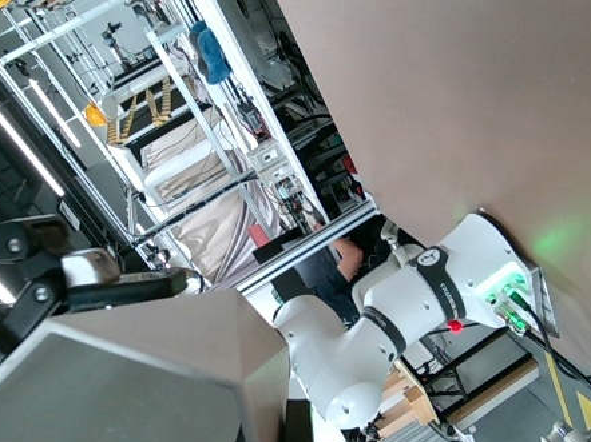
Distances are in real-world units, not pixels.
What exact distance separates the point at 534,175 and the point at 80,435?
631mm

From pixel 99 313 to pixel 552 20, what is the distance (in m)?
0.493

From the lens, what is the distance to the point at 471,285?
0.804m

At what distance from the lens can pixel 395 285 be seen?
0.849 metres

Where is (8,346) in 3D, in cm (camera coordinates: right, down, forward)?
(-12.3, 5.4, 22.3)

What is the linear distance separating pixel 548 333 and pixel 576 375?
123 mm

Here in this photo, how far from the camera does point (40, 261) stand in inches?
9.03

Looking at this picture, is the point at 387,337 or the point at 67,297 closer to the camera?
the point at 67,297

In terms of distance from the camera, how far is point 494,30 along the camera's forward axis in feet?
1.872

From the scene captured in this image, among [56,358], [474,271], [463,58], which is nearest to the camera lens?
[56,358]

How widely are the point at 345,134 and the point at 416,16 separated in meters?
0.698

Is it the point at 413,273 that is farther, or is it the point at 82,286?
the point at 413,273

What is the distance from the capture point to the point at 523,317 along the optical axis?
2.686ft

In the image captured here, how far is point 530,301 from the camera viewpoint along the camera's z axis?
31.89 inches

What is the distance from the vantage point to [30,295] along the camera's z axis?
22.5cm

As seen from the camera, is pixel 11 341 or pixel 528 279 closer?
pixel 11 341

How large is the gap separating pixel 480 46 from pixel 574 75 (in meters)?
0.145

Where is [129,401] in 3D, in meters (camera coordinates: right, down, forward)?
(-0.056, 0.061, 0.175)

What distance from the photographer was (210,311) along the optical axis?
16.5cm

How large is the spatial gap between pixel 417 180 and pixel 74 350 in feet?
3.218

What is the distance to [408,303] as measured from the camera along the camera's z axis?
2.703ft

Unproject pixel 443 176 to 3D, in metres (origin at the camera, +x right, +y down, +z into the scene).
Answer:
(0.270, -0.080, 0.940)

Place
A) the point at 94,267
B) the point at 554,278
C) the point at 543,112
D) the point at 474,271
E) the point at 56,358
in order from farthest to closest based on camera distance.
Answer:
1. the point at 474,271
2. the point at 554,278
3. the point at 543,112
4. the point at 94,267
5. the point at 56,358
